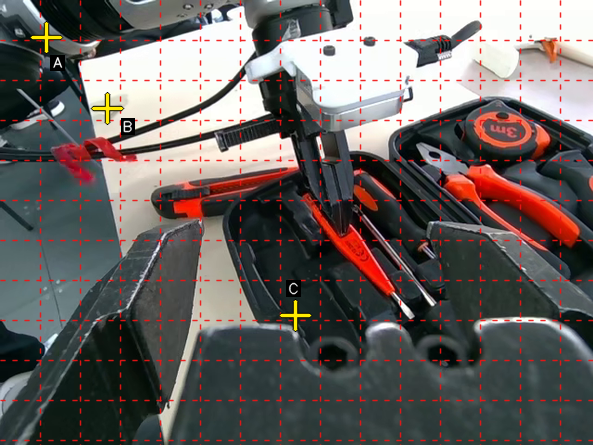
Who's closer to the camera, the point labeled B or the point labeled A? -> The point labeled A
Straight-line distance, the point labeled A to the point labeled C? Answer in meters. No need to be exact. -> About 0.23 meters
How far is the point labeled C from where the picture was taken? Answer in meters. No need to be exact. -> About 0.23 meters
